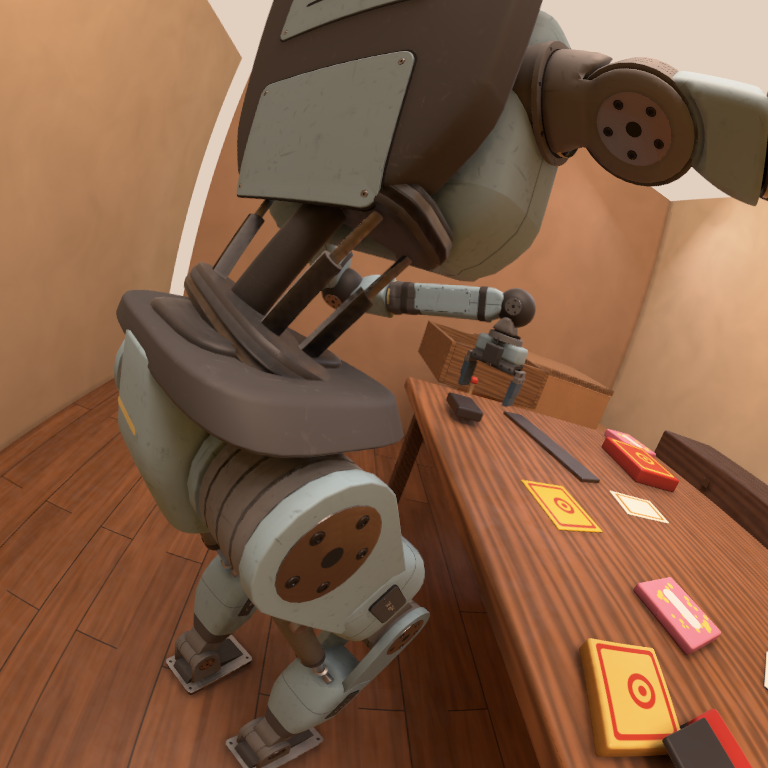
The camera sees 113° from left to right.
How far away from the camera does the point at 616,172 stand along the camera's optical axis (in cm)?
26.9

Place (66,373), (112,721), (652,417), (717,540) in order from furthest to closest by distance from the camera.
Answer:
(652,417) → (66,373) → (717,540) → (112,721)

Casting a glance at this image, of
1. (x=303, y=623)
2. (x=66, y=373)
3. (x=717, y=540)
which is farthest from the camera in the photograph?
(x=66, y=373)

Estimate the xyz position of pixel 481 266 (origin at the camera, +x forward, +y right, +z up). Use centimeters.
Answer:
(37.5, 9.9, 12.0)

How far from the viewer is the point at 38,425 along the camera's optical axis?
1399mm

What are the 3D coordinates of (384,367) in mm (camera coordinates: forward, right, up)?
(2608, 3, 111)

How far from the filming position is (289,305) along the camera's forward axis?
0.995 ft

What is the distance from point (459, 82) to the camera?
8.80 inches

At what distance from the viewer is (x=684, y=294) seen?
7.046ft

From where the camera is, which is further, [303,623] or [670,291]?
[670,291]

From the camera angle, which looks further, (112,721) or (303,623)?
(112,721)

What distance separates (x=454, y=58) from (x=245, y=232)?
0.946 feet

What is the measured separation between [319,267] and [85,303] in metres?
2.069

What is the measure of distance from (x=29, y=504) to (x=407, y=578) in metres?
1.503

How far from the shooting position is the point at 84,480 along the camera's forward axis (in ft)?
4.126

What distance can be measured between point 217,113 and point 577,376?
3.129 m

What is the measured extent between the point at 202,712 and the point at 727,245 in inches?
135.61

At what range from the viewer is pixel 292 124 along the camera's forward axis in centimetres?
34.0

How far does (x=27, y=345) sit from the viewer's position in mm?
1224

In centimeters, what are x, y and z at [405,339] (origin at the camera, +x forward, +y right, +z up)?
(255.8, 14.2, 29.4)

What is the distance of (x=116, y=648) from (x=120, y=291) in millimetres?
2003

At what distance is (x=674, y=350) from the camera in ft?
7.169

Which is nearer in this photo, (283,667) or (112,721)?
(112,721)
